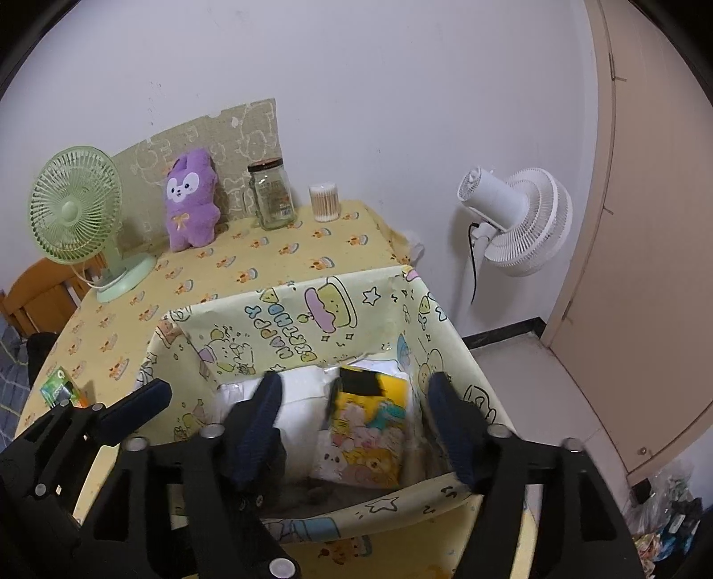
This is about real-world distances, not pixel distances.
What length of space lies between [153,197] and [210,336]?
58.9cm

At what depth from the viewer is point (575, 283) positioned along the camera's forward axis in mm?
862

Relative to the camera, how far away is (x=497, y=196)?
0.50 metres

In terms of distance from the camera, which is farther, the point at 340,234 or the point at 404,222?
the point at 404,222

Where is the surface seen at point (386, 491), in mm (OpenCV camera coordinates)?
(18, 106, 132)

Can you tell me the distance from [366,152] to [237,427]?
2.102 feet

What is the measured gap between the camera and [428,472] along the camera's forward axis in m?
0.14

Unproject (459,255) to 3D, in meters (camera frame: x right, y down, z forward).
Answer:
(0.326, -0.161, 0.804)

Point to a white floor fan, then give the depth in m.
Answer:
(513, 223), 0.532 m

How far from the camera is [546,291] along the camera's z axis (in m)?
0.98

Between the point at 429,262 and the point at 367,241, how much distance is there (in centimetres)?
40.9

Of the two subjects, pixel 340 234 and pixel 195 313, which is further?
pixel 340 234

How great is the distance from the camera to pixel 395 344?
0.23m

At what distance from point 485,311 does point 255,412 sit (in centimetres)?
106.7

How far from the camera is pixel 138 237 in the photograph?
1.830 feet

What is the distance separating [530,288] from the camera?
96.6cm

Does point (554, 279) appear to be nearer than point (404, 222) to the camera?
No

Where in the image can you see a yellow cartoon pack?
[366, 428]

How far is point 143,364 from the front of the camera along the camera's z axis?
13.4cm
